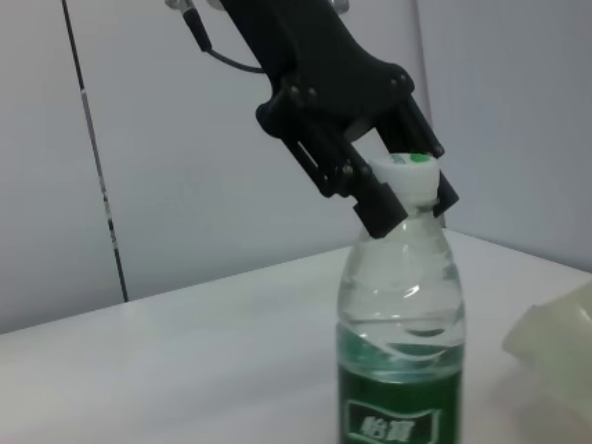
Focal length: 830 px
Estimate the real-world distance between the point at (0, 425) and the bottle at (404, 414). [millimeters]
Around 341 millimeters.
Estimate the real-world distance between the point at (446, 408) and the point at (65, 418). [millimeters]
Around 313 millimeters.
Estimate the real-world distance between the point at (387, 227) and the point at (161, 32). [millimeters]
Around 514 millimeters.
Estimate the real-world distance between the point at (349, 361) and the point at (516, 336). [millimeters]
Around 144 millimeters.
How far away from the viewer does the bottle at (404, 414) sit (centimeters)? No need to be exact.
Around 38 centimeters.
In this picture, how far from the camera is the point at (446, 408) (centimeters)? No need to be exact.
Around 39 centimeters.
